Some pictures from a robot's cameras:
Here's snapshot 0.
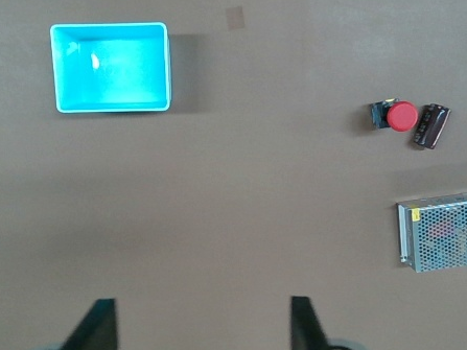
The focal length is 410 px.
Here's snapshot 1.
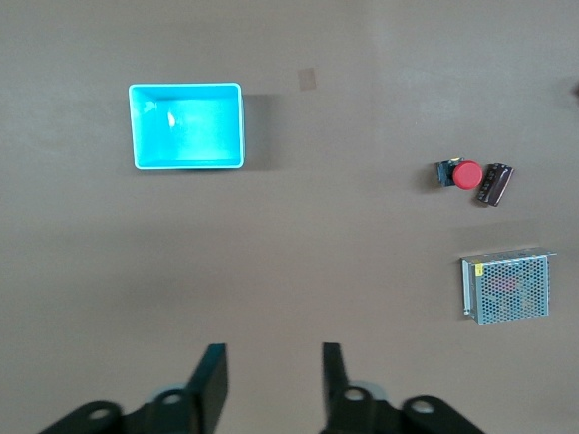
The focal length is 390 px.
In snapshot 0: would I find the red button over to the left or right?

Right

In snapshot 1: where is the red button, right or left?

Right

